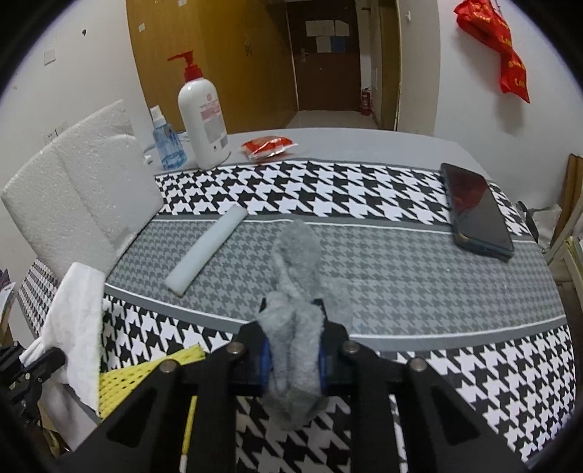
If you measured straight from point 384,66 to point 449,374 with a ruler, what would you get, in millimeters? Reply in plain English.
2722 millimeters
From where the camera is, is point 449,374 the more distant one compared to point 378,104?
no
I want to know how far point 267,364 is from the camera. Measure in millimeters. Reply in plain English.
74 millimeters from the camera.
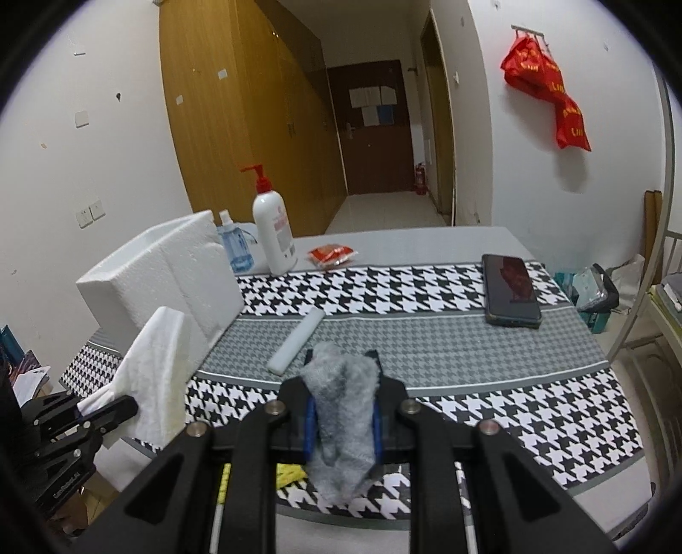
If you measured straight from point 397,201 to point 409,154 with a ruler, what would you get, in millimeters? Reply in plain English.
804 millimeters
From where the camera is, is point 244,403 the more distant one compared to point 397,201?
no
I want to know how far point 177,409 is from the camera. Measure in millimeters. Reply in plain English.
166 millimeters from the camera.
